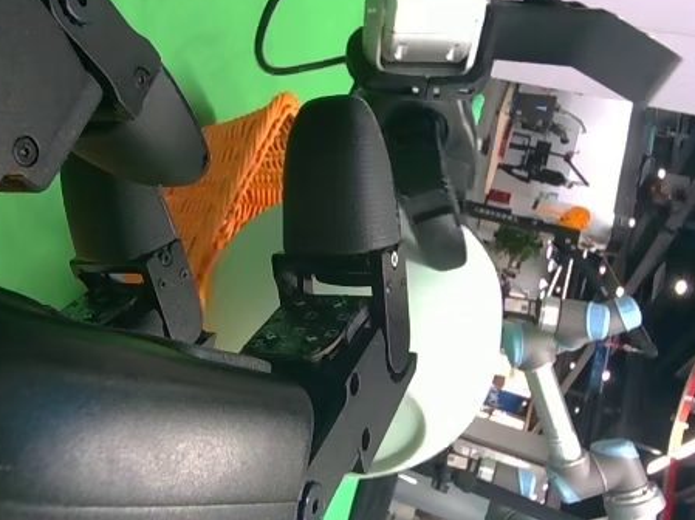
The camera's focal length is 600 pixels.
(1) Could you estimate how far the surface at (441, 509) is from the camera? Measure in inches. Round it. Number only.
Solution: 63
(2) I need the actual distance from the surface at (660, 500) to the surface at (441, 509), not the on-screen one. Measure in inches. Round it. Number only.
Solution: 23
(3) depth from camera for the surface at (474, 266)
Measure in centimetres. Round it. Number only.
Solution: 35
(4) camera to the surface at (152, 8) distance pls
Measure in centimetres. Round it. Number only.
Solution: 41
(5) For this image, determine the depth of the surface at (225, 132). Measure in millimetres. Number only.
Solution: 475
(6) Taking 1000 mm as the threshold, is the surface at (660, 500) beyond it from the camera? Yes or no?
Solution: yes
